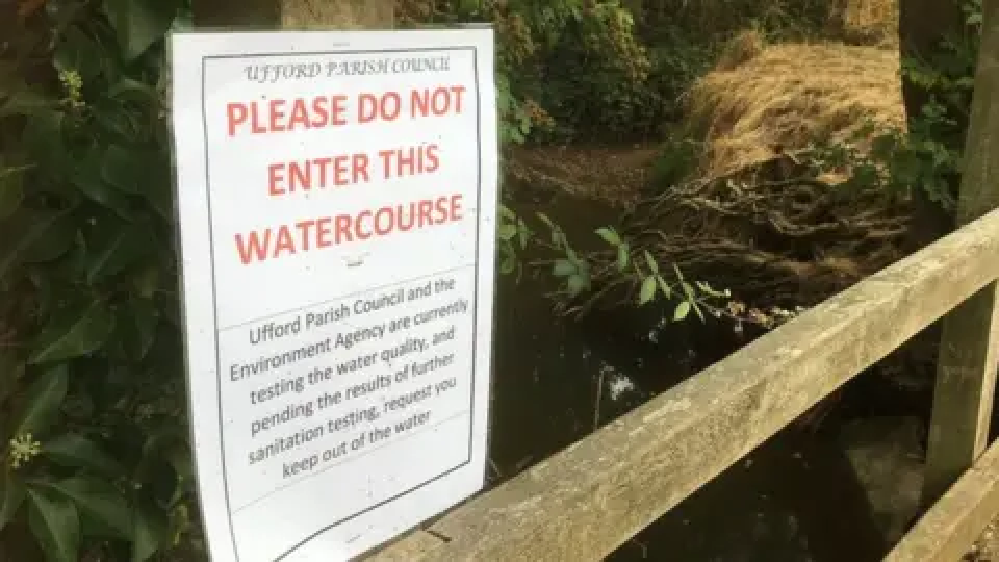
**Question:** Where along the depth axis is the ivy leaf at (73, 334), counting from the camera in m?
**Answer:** Looking through the camera, the ivy leaf at (73, 334) is about 1.26 meters away.

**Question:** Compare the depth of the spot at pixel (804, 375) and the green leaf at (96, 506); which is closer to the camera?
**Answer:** When the spot at pixel (804, 375) and the green leaf at (96, 506) are compared by distance to the camera, the closer is the green leaf at (96, 506).

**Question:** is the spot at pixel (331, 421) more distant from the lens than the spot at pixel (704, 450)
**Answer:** no

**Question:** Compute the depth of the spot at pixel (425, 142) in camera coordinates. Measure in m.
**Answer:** The distance between the camera and the spot at pixel (425, 142) comes out to 1.22 meters.

